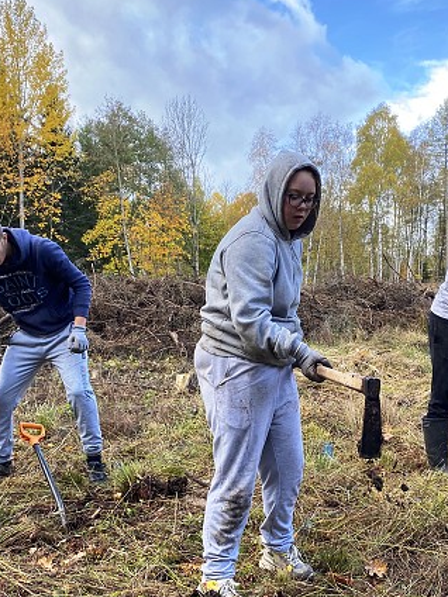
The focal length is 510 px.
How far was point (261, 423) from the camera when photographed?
2016 mm

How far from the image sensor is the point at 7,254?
352cm

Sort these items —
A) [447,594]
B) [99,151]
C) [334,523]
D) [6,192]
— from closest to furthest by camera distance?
1. [447,594]
2. [334,523]
3. [6,192]
4. [99,151]

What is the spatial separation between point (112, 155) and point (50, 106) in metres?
6.44

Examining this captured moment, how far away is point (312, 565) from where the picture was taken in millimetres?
2347

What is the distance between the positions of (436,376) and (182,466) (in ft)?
6.15

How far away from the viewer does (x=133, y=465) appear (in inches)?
133

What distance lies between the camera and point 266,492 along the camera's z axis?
2265mm

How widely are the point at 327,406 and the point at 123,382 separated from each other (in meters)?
2.50

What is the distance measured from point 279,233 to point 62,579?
1.86 metres

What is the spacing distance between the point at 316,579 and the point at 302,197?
5.51 feet

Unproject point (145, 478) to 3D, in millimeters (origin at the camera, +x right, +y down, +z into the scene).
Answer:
(-501, 1153, 3238)

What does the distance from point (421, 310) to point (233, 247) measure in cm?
993

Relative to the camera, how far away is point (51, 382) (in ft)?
20.0

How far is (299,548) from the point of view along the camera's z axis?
2486mm

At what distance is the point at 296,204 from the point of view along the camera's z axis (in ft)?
6.68

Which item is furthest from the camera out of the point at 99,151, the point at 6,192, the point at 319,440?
the point at 99,151

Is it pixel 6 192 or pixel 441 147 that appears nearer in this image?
pixel 6 192

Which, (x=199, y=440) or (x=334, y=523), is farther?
(x=199, y=440)

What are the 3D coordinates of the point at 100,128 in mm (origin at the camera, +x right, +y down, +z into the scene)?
(-5518, -7587, 24358)

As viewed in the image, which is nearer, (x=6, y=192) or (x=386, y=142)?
(x=6, y=192)

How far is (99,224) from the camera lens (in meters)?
22.5

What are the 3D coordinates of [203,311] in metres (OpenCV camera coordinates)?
(-0.08, 0.06, 2.16)
